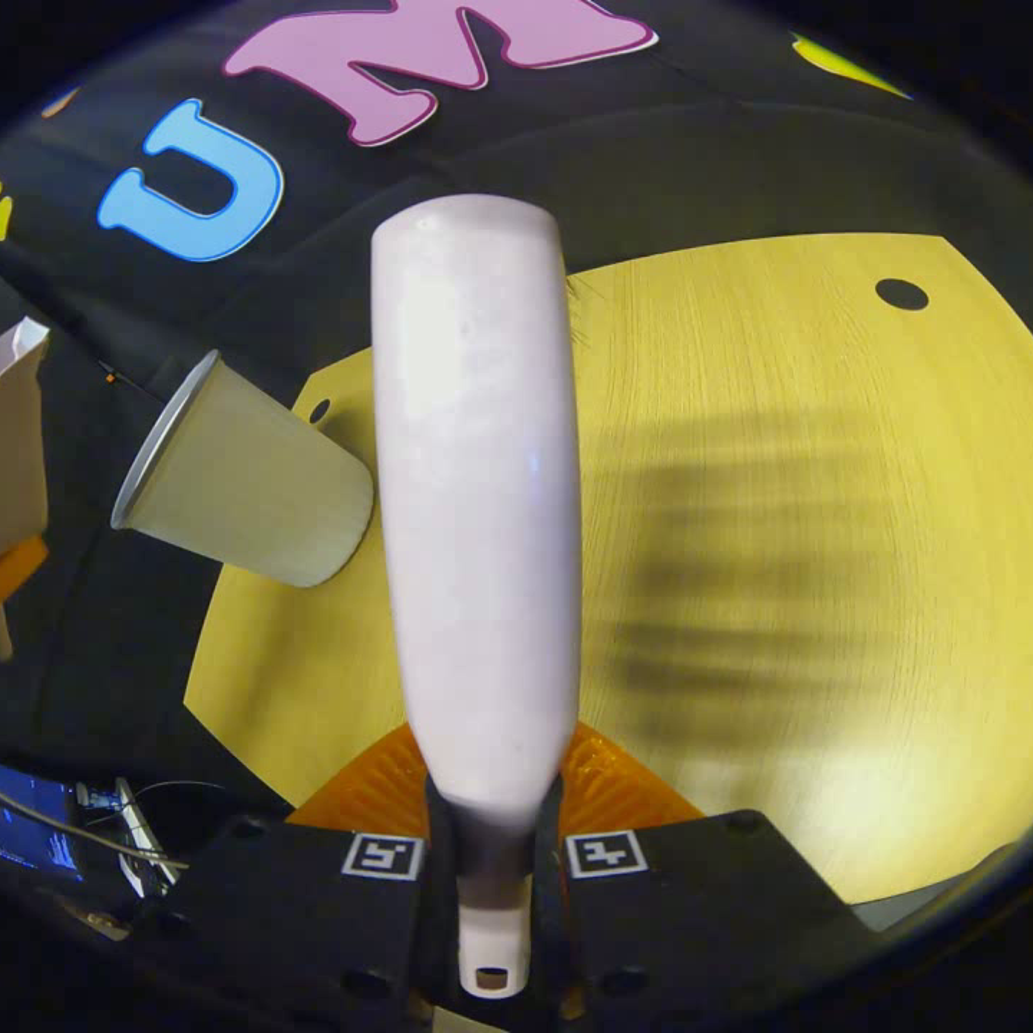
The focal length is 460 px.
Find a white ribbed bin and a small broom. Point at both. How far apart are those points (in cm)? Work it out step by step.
White ribbed bin: at (248, 488), depth ~ 38.0 cm
Small broom: at (478, 488), depth ~ 7.5 cm
Difference across the image ~ 21.4 cm
Depth difference = 38.0 - 7.5 = 30.5 cm
Distance = sqrt(difference across the image**2 + depth difference**2) = sqrt(21.4**2 + 30.5**2) = 37.3 cm
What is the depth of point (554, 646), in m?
0.083
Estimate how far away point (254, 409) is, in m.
0.381
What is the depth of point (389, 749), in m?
0.099
